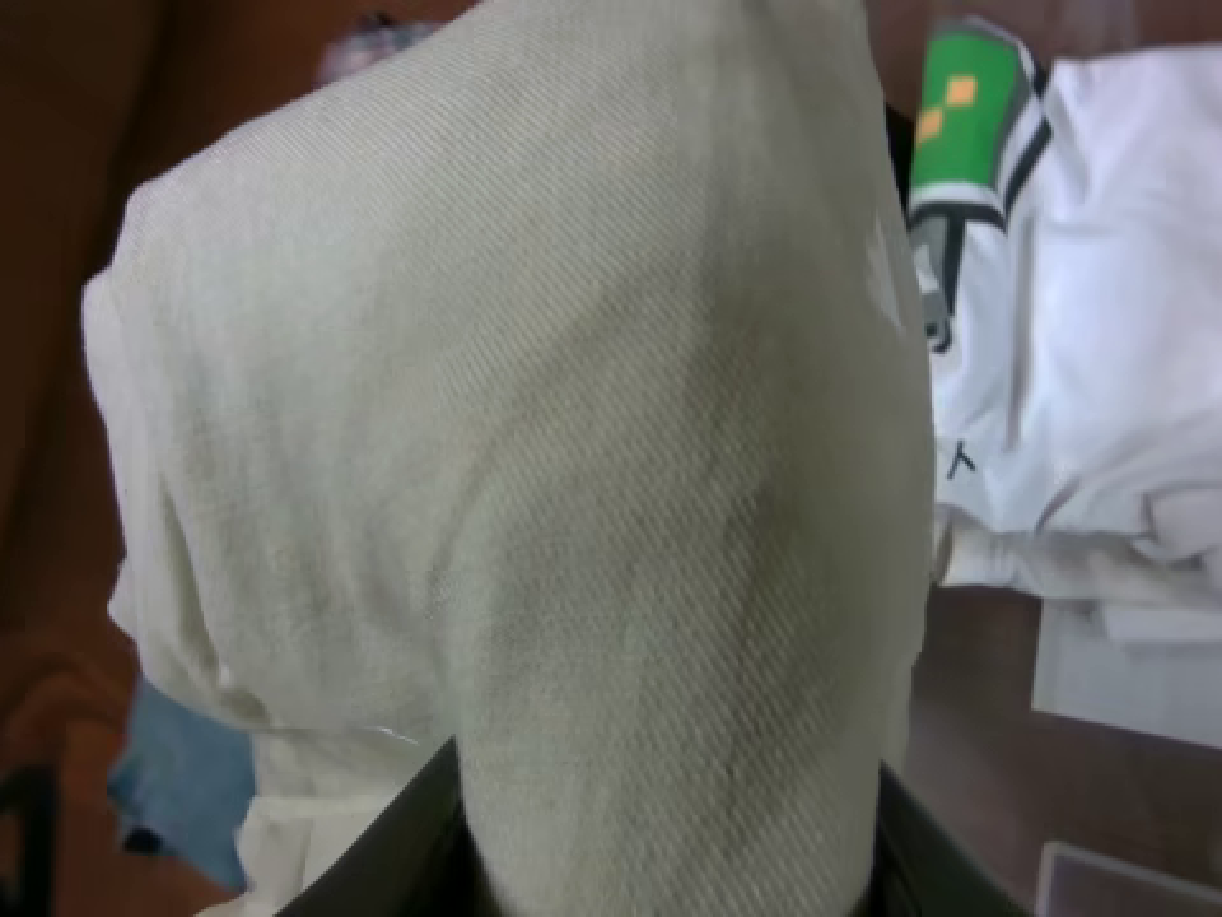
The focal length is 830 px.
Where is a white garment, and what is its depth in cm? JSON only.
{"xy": [1182, 447], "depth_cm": 22.9}
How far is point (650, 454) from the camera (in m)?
0.07
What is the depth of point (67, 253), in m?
0.73
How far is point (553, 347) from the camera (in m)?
0.07
